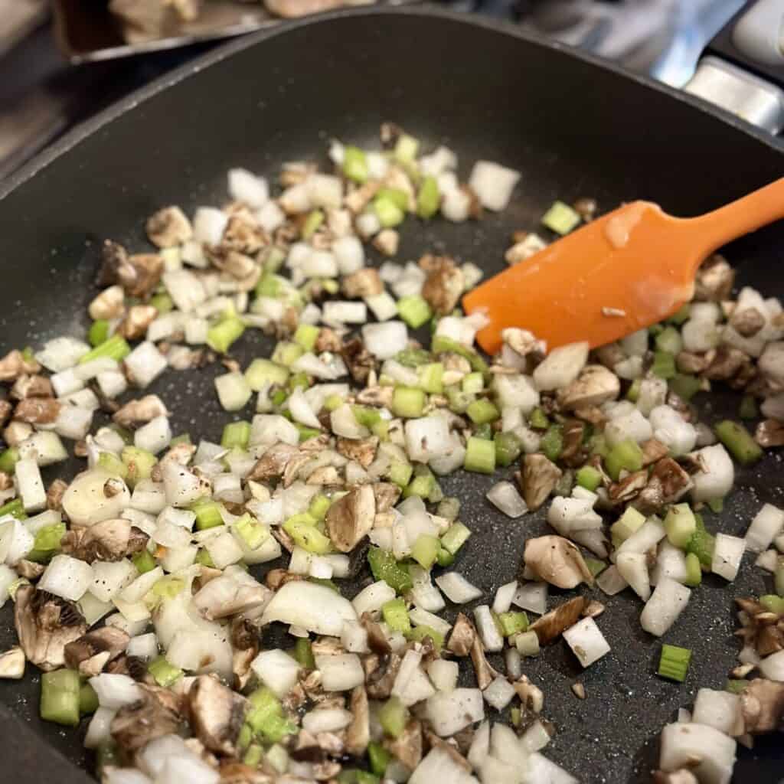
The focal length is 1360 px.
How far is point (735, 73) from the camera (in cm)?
38.1
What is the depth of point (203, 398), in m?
0.389
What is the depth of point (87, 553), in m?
0.342
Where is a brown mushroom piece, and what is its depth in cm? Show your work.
Location: (105, 541)
Edge pixels: (61, 545), (149, 537)
Size in pixels = √((149 − 61)² + (545 − 537)²) = 88 px
Real size ≈ 2.2 cm
Depth = focal length × real size ÷ size in pixels = 1360 × 2.2 ÷ 88 = 34.0 cm
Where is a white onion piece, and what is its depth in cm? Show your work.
Location: (309, 608)
Edge pixels: (269, 602), (356, 615)
Size in pixels = √((356 − 269)² + (615 − 602)²) = 88 px
Real size ≈ 2.2 cm
Depth = focal length × real size ÷ size in pixels = 1360 × 2.2 ÷ 88 = 34.0 cm
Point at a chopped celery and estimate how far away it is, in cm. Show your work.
Location: (60, 697)
Edge pixels: (60, 670), (61, 723)
Size in pixels = √((61 − 60)² + (723 − 670)²) = 53 px
Real size ≈ 1.3 cm
Depth = focal length × real size ÷ size in pixels = 1360 × 1.3 ÷ 53 = 33.4 cm
